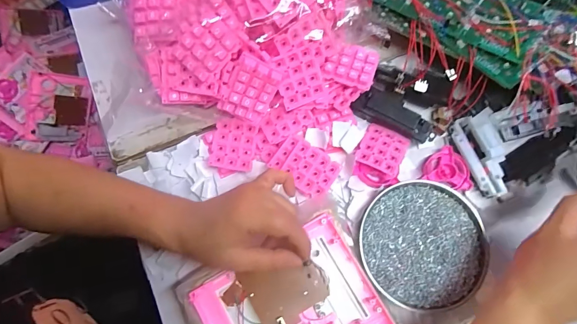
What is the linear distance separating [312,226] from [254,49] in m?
0.193

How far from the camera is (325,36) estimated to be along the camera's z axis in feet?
1.223

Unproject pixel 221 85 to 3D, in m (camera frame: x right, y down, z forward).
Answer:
(-0.072, -0.083, 0.367)

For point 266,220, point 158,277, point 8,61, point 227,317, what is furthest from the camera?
point 8,61

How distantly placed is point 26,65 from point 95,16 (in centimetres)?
51.9

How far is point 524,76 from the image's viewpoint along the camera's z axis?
14.09 inches

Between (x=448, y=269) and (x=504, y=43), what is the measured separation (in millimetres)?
245

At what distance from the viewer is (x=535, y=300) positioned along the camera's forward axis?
26.1 centimetres

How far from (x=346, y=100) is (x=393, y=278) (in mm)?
203

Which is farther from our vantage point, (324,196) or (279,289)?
(324,196)

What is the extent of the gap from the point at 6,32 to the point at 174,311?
43.28 inches

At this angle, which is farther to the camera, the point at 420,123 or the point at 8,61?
the point at 8,61

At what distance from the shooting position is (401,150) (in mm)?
397

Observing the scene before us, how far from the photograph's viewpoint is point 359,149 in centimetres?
39.4

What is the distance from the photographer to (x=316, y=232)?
14.25 inches

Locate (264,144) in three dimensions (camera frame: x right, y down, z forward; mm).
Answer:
(-29, -20, 404)

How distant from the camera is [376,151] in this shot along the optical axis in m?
0.392

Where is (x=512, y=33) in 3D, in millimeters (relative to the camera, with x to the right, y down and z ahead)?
(235, -135, 365)

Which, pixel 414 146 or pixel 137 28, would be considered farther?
pixel 414 146

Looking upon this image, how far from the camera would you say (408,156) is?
0.411 metres

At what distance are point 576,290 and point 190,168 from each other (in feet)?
1.229

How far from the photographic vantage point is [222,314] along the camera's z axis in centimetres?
34.1

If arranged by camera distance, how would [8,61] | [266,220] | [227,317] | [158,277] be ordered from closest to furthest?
[266,220]
[227,317]
[158,277]
[8,61]
